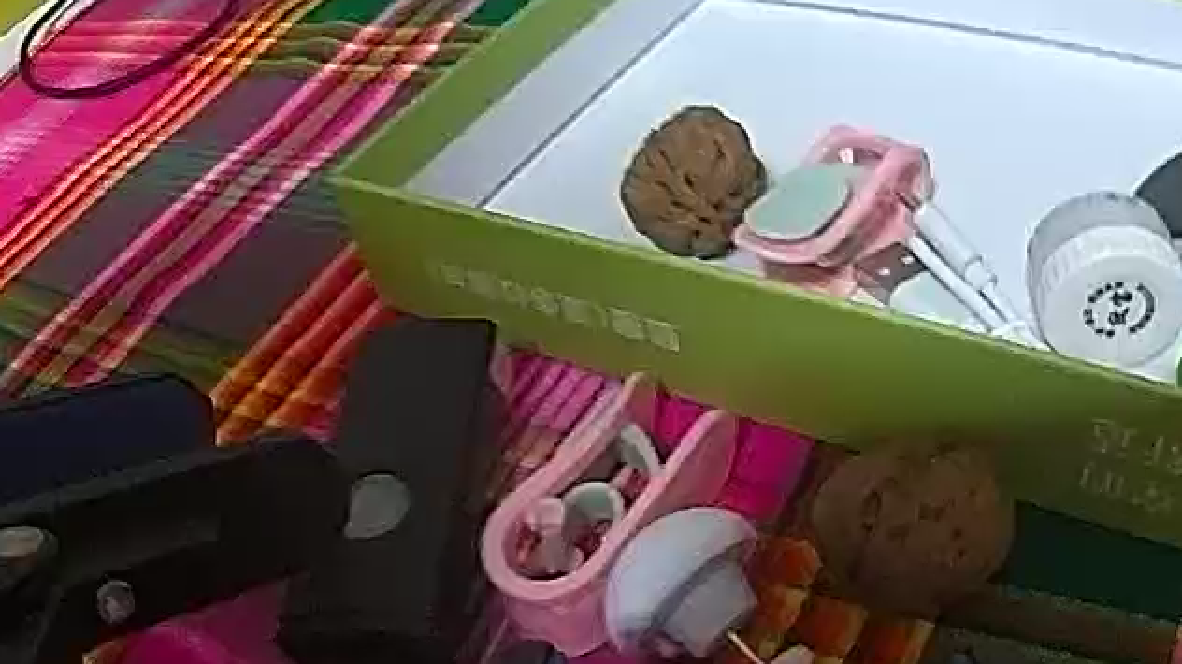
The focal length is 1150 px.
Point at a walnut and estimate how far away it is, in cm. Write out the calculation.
Location: (917, 519)
Endpoints: (823, 559), (1009, 497)
Size in the image = √((1009 − 823)² + (559 − 497)²) = 196 px
Real size ≈ 2.8 cm
Depth = focal length × real size / size in the image = 1150 × 2.8 / 196 = 16.4 cm
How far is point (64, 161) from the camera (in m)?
0.328
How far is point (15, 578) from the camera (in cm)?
9.5
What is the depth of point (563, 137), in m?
0.280
